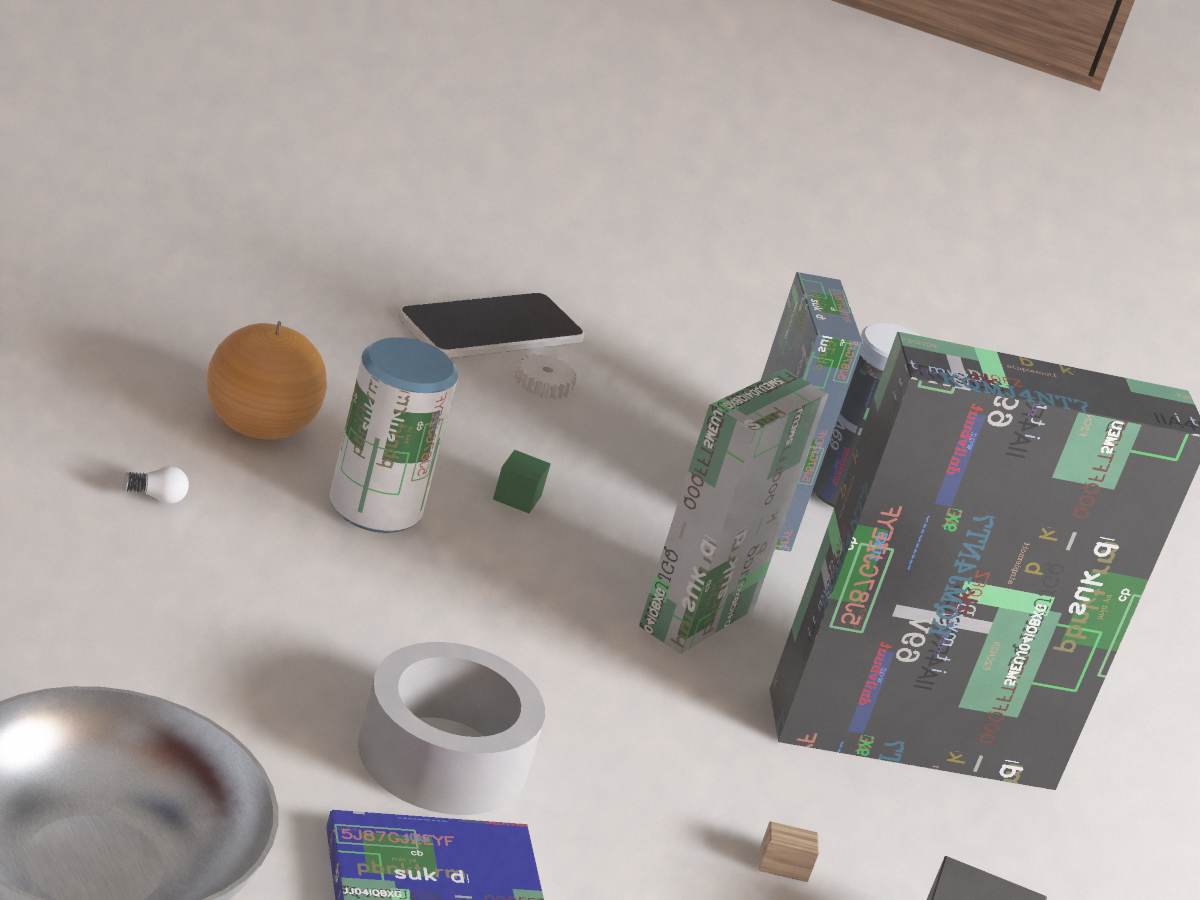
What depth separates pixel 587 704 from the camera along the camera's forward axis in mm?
1643

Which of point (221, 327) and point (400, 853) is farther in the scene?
point (221, 327)

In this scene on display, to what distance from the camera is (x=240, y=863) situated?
139.7 centimetres

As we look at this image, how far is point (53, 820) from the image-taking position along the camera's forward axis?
142.2 cm

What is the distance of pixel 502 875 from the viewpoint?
4.797ft

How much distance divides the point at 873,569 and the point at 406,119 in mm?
892

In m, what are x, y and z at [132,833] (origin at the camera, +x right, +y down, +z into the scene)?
(-0.262, 0.215, 1.429)

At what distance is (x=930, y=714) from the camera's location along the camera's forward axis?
5.421 feet

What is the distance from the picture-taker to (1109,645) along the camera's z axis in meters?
1.629

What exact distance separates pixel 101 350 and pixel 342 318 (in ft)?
0.685

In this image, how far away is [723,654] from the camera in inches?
68.06

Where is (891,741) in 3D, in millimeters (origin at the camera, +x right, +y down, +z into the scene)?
(190, 190, 1663)

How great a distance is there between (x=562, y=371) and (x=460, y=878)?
1.996 feet

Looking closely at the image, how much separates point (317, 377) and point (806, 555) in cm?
37.9

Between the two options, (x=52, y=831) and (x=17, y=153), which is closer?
(x=52, y=831)

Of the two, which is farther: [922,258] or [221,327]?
[922,258]

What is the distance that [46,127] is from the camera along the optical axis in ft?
6.991
